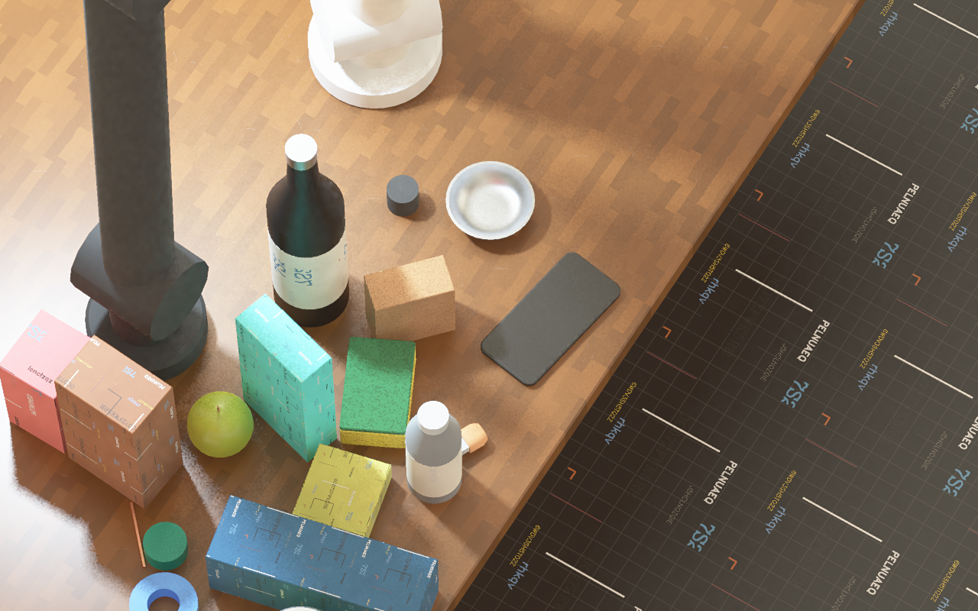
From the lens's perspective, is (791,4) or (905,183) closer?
(791,4)

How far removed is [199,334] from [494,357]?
0.29 metres

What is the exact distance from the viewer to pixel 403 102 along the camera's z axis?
455.0 centimetres

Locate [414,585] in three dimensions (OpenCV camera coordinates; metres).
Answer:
(-0.071, 0.267, 4.227)

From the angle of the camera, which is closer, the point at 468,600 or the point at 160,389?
the point at 160,389

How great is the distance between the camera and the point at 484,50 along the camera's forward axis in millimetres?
4583

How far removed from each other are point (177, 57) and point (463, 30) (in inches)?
11.68

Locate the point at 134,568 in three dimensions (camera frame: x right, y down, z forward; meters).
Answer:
(-0.345, 0.256, 4.317)

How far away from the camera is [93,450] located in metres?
4.30

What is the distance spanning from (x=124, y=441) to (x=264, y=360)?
0.16 m

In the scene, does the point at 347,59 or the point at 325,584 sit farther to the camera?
the point at 347,59

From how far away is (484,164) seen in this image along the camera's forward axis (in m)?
4.50

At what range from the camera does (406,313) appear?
4372mm

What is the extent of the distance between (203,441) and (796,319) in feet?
3.40

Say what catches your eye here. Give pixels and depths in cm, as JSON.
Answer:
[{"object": "bottle", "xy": [433, 454], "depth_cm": 425.5}, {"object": "box", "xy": [410, 301], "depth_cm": 435.2}]

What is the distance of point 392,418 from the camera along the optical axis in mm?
4349

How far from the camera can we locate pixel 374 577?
4231mm

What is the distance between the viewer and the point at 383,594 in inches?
166.26
